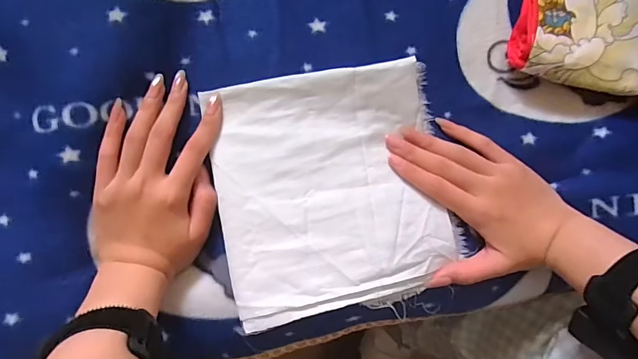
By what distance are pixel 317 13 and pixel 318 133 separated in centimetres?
11.0

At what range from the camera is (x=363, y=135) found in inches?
14.15

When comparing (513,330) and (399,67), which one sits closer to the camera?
(399,67)

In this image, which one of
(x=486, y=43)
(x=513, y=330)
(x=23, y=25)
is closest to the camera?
(x=23, y=25)

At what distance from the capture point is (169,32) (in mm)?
339

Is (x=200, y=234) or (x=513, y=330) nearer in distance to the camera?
(x=200, y=234)

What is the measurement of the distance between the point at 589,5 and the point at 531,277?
0.251m

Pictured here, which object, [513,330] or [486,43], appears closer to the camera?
[486,43]

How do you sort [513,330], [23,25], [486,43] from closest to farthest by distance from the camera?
[23,25] < [486,43] < [513,330]

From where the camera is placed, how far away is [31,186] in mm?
328

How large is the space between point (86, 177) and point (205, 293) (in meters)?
0.135

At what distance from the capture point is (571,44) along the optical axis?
0.356 meters

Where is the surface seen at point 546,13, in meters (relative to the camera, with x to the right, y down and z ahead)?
(0.198, -0.144, 0.356)

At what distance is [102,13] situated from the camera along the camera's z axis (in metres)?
0.314

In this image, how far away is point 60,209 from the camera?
0.332 m

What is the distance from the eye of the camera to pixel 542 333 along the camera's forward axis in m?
0.409

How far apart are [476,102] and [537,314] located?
23.4 cm

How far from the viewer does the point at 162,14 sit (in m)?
0.334

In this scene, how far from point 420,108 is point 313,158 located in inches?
4.26

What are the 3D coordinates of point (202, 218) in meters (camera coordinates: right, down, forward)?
(-0.095, 0.032, 0.335)

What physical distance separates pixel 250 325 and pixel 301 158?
0.464 feet

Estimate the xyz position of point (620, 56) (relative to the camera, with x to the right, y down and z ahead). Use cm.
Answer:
(26.4, -10.7, 35.9)

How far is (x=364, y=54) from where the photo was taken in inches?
14.43
